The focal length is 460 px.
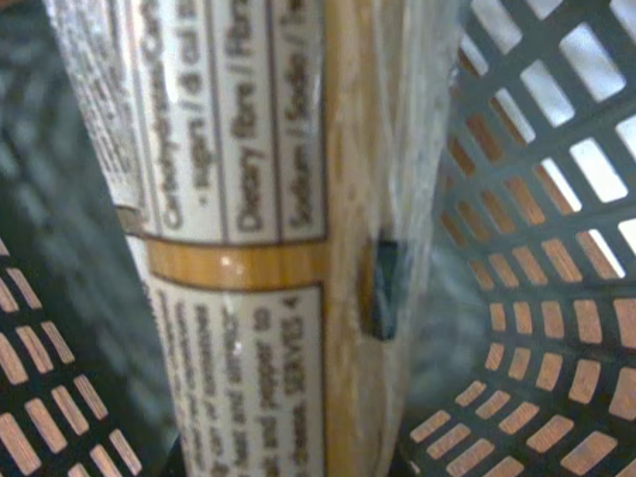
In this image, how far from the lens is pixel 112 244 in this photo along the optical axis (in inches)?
11.15

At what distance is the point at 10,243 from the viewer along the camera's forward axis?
0.261 metres

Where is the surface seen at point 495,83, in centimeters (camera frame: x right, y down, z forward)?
(7.6, -6.7, 20.0)

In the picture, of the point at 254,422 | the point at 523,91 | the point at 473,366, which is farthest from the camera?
the point at 473,366

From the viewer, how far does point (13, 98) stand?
28.5 centimetres

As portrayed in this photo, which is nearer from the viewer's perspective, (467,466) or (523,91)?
(523,91)

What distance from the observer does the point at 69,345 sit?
10.33 inches

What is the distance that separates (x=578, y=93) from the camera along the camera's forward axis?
0.170m

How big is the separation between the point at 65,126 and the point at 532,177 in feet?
0.903

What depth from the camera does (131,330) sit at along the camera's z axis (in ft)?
0.913

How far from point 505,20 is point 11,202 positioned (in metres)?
0.289

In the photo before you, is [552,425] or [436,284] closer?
[552,425]

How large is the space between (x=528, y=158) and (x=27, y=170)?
288mm

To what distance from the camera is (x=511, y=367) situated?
0.868 feet

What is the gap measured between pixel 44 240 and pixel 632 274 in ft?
1.025

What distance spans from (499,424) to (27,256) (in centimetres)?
28.5

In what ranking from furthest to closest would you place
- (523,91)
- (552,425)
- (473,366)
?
(473,366)
(552,425)
(523,91)

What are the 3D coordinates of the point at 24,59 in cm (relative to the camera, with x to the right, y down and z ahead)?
(-19.3, -11.7, 28.9)

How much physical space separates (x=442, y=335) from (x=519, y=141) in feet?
0.470

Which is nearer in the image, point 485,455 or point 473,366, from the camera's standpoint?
point 485,455

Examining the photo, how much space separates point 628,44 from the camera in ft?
0.482

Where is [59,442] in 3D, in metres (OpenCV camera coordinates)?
(-0.124, 0.098, 0.212)

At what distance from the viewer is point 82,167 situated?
0.939 ft
